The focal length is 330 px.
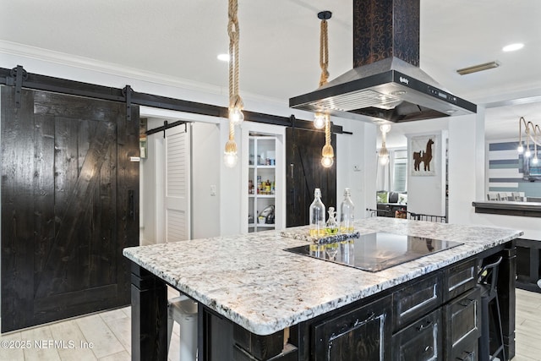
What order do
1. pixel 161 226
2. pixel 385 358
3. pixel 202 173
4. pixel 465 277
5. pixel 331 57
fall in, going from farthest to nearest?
1. pixel 161 226
2. pixel 202 173
3. pixel 331 57
4. pixel 465 277
5. pixel 385 358

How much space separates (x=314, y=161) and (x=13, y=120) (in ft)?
12.1

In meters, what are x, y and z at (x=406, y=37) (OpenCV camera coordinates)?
(0.80, -0.84, 1.94)

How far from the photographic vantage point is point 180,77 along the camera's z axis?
3.70m

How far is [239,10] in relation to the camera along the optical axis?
2.28 meters

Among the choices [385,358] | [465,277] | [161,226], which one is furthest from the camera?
[161,226]

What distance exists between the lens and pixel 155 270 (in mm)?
1410

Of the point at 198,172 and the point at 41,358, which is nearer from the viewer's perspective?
the point at 41,358

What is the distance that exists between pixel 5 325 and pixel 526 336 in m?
4.31

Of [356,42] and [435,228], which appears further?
[435,228]

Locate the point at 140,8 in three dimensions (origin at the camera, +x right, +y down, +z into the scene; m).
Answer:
(-0.87, -1.16, 2.22)

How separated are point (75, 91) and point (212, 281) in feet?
8.96

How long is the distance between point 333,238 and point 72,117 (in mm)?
2615

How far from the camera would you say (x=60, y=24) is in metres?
2.45

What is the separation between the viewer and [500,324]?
92.9 inches

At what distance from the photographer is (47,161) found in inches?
115

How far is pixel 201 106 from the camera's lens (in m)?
3.96

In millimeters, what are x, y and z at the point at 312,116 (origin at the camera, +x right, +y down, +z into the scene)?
(657, -1008, 5184)

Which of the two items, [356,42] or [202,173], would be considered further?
[202,173]

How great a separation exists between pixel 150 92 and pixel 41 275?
2031mm

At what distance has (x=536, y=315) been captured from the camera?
314 centimetres

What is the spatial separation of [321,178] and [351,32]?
2.85 meters

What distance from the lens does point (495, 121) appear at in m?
6.89
